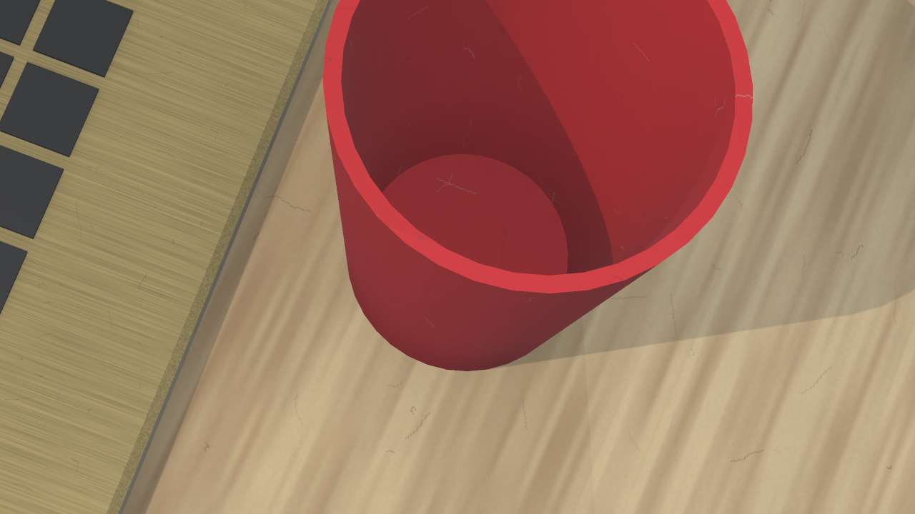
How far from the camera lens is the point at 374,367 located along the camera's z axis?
43.4cm

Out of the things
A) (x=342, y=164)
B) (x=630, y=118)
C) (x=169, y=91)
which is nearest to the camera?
(x=342, y=164)

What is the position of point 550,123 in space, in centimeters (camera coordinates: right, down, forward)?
(1.9, -2.7, 42.0)

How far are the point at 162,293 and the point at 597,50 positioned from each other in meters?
0.104

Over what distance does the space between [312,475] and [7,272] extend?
0.246ft

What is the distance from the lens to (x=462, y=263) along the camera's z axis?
0.329 meters

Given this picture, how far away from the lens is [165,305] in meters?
0.420

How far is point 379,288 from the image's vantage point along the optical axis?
1.268ft

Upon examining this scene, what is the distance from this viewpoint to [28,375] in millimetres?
413

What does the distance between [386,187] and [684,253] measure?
0.067 m

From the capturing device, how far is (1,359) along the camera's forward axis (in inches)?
16.27

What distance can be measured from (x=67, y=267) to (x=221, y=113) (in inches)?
1.81

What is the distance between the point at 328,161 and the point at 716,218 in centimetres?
8.6

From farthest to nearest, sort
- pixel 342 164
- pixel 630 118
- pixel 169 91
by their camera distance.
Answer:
pixel 169 91
pixel 630 118
pixel 342 164

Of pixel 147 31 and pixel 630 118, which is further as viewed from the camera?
pixel 147 31

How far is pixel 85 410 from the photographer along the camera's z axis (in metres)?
0.412

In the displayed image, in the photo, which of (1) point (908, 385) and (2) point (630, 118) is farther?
(1) point (908, 385)

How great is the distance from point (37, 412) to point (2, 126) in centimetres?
6.1

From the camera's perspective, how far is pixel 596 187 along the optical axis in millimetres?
418

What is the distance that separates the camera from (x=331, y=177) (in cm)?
44.4

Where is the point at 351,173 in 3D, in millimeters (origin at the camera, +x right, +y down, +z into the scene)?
(-17, -14, 331)

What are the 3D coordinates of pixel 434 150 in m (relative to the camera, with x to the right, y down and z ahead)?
(-0.005, -0.023, 0.440)
